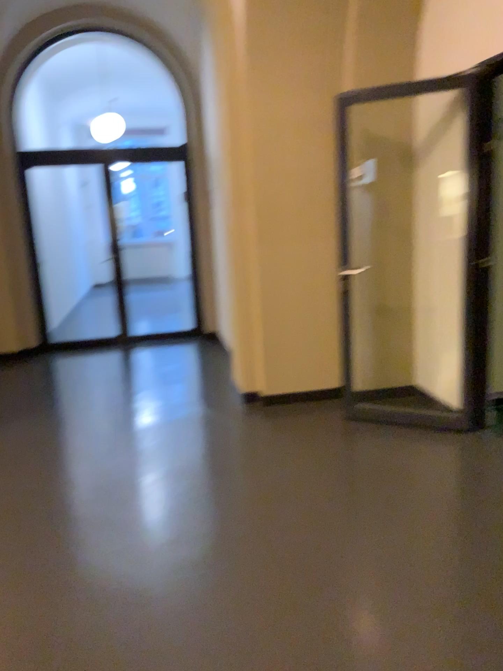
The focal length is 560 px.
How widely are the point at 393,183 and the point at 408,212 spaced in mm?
251

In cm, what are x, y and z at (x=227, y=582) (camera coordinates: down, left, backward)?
(102, 9, -225)

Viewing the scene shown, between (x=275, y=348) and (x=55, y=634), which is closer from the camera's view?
(x=55, y=634)

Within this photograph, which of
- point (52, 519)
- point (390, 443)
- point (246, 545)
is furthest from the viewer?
point (390, 443)

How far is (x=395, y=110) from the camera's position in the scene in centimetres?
392

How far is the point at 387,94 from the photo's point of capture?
11.3 ft

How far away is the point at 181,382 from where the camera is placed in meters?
4.70

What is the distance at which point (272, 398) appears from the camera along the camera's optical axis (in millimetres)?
4332

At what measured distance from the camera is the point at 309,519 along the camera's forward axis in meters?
2.67

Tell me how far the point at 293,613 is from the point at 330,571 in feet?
0.93

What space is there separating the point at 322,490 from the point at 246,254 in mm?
1901

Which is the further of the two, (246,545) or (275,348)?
(275,348)

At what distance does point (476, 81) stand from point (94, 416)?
335 cm

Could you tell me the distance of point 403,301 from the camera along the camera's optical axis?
4.01 metres

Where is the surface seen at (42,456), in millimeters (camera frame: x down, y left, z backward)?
(811, 1322, -3561)

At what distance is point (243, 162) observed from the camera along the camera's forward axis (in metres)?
4.04

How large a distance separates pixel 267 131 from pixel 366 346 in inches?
66.4

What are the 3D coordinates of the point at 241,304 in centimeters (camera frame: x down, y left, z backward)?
(-18, 7, -422)

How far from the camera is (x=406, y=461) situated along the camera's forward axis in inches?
126

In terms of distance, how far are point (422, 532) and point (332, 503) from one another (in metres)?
0.46

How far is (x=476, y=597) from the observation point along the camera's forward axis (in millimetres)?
2084

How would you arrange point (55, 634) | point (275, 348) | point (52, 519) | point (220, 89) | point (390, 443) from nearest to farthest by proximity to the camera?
point (55, 634)
point (52, 519)
point (390, 443)
point (220, 89)
point (275, 348)

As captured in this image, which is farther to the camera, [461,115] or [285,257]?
[285,257]
